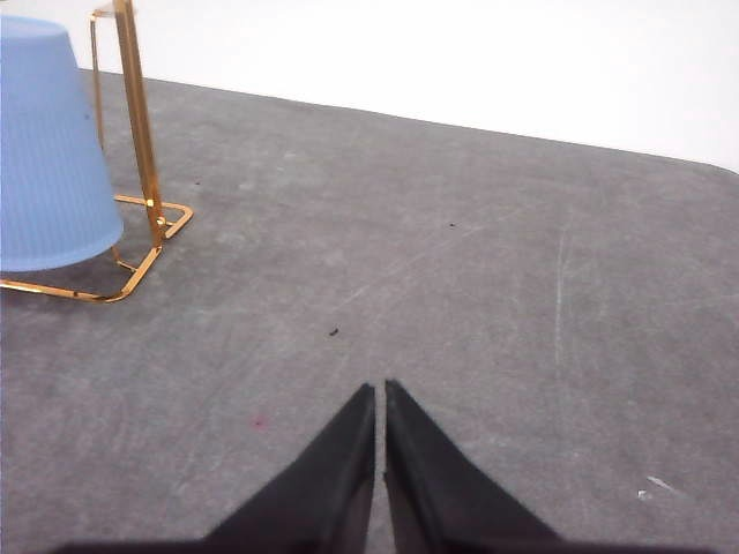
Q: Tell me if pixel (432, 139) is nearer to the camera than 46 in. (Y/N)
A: Y
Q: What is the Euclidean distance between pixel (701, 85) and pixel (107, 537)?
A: 28.4 in
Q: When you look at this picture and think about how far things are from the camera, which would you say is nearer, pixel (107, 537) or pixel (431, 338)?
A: pixel (107, 537)
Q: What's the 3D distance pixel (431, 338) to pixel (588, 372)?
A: 3.7 in
